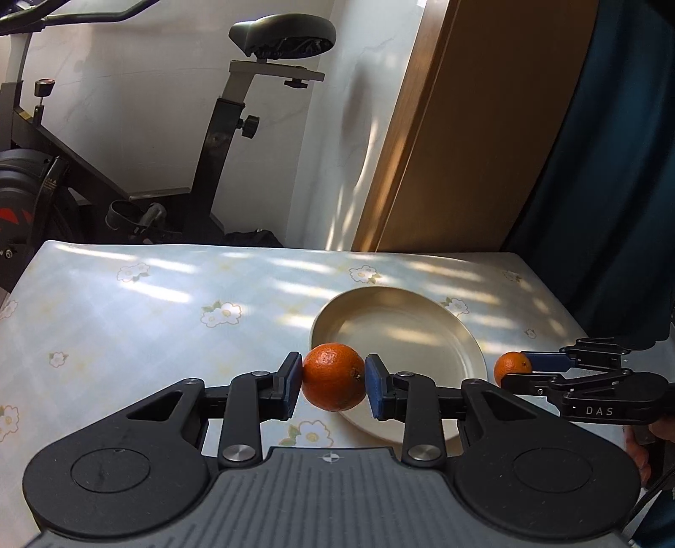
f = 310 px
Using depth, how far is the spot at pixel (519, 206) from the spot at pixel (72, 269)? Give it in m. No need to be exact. Around 0.77 m
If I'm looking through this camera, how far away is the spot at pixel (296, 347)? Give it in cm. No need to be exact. Around 32 cm
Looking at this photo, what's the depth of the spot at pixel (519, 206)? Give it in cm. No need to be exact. Around 54 cm
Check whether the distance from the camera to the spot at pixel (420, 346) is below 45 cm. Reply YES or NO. YES
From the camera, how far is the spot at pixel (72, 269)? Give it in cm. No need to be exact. Around 32 cm
